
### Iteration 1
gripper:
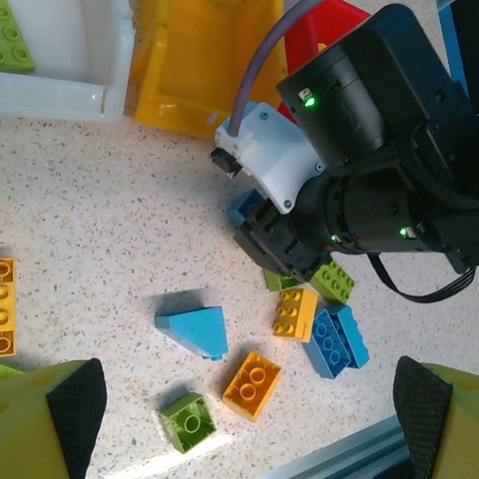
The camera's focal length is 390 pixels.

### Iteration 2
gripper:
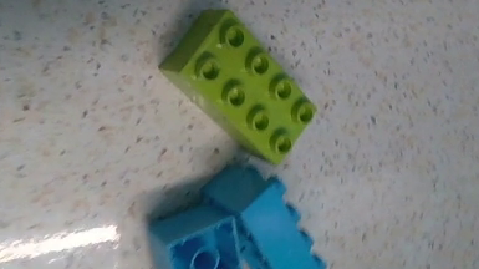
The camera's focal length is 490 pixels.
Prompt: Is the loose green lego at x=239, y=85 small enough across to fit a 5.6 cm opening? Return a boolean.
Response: True

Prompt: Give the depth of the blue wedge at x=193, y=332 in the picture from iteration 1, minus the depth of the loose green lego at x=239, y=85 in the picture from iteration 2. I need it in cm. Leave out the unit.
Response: 11.9

